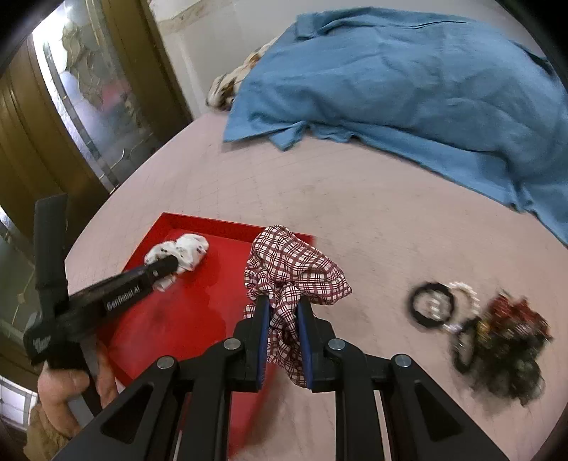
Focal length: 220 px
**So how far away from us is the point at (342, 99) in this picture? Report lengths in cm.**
I'd estimate 35.0 centimeters.

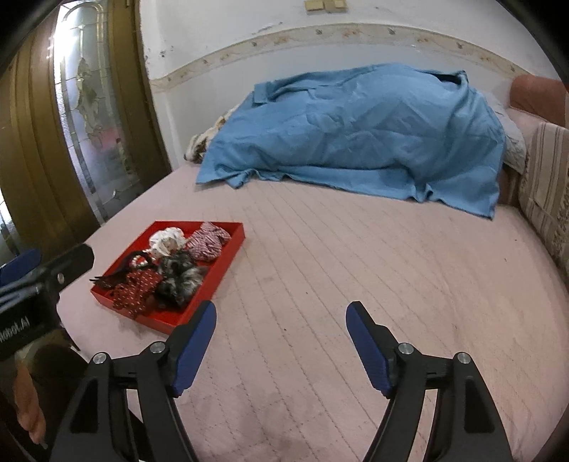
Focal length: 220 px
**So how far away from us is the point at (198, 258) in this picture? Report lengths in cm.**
I'd estimate 36.7 centimeters.

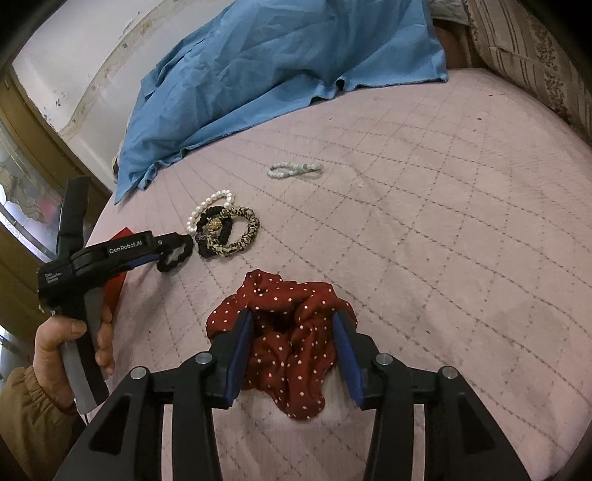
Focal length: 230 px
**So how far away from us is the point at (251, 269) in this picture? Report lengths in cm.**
I'd estimate 18.9 centimeters.

